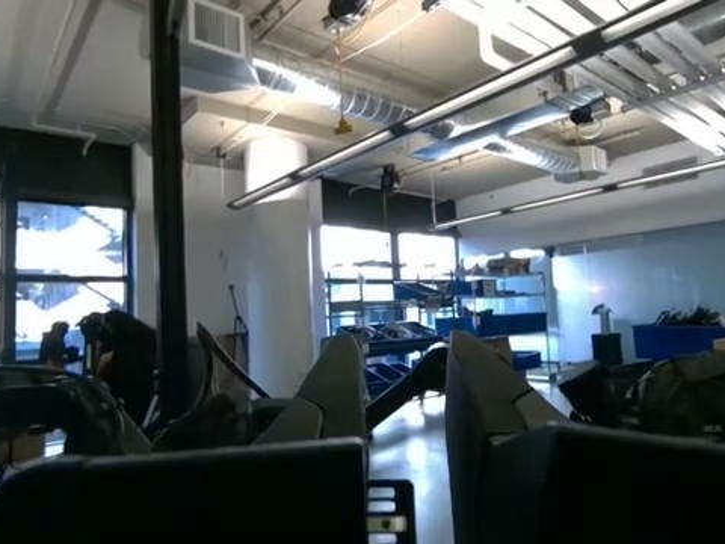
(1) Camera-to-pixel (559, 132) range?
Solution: 15.5 feet
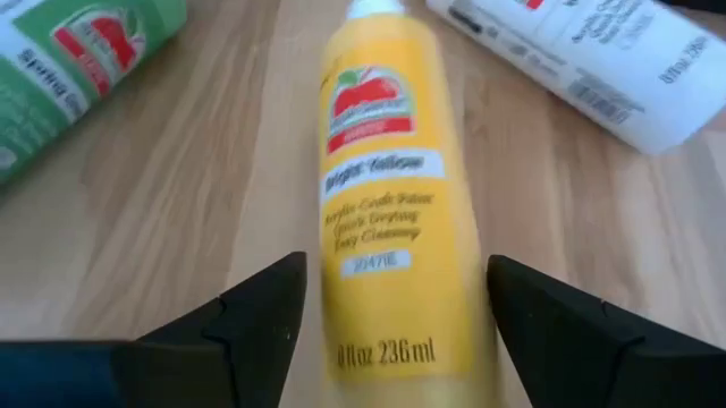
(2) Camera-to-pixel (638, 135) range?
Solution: 0.5 feet
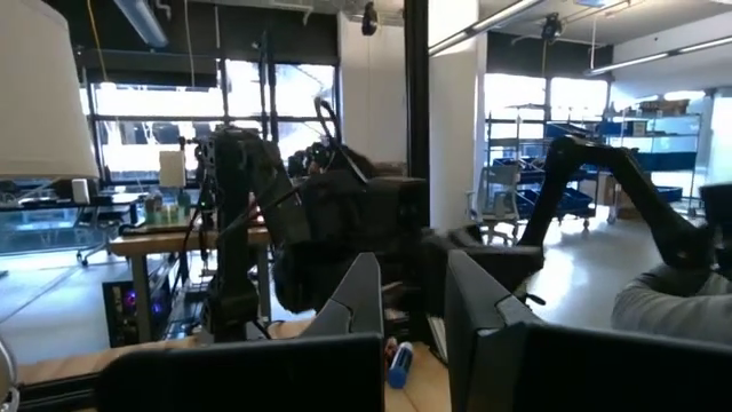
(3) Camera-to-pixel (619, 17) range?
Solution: 14.7 feet
